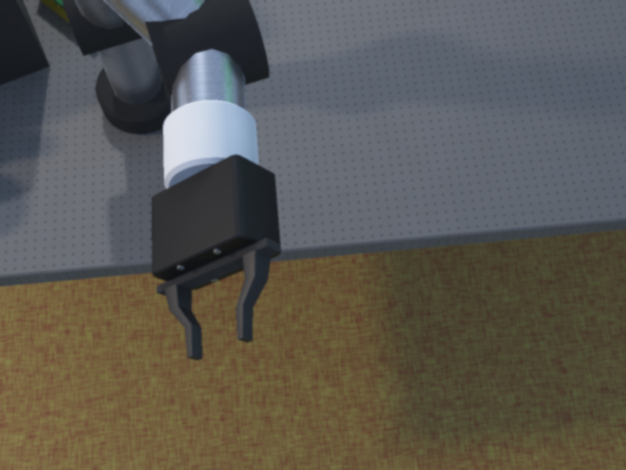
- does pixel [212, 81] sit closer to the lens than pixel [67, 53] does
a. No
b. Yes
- b. Yes
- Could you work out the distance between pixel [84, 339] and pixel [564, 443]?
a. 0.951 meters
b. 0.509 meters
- a. 0.951 meters
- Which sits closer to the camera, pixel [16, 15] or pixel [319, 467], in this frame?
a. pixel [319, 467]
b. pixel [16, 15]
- b. pixel [16, 15]
